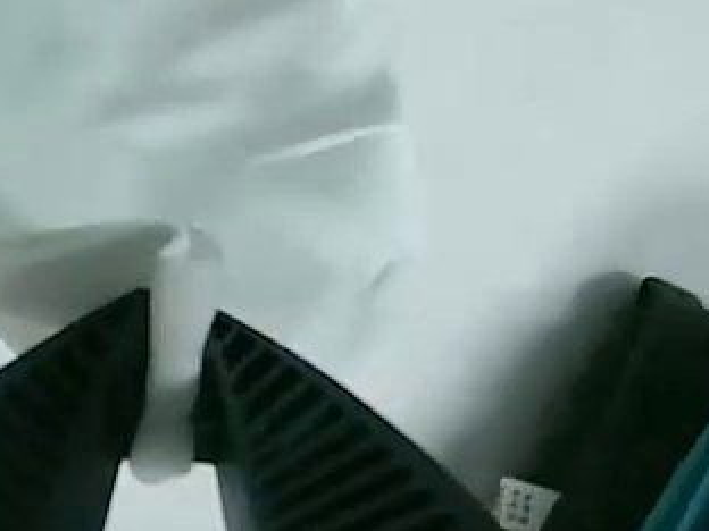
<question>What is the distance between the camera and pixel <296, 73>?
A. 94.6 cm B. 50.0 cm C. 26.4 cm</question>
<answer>C.</answer>
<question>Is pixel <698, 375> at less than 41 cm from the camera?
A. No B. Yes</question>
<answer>B.</answer>
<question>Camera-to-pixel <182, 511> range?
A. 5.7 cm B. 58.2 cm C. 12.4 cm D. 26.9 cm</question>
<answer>D.</answer>
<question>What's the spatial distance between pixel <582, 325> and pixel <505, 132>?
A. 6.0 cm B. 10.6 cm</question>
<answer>A.</answer>
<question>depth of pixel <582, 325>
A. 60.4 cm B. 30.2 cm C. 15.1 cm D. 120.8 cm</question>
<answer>B.</answer>
